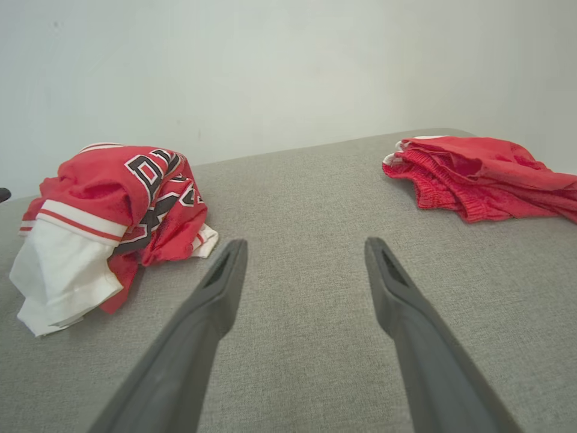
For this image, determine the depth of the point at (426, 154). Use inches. 12.0
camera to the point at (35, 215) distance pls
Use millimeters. 293
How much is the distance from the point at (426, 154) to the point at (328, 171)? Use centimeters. 12.7
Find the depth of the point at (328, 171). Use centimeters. 39.1
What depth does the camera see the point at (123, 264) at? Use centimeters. 25.5
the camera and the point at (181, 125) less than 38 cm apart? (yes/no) no
